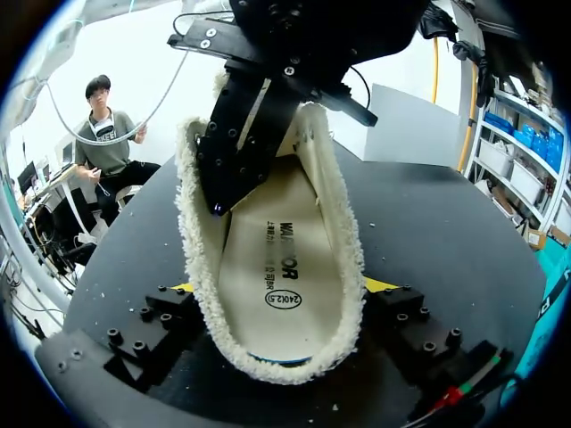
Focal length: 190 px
* **the spot at pixel column 320, row 255 depth value:** 111 mm
* **depth of the spot at pixel column 220, row 212:** 118 mm
* **closer: the spot at pixel column 307, row 327 or the spot at pixel column 366, row 140:** the spot at pixel column 307, row 327
* **nearer to lens (the spot at pixel column 423, row 269 / the spot at pixel column 349, row 133):** the spot at pixel column 423, row 269
* **estimated depth of the spot at pixel column 377, row 136:** 281 mm
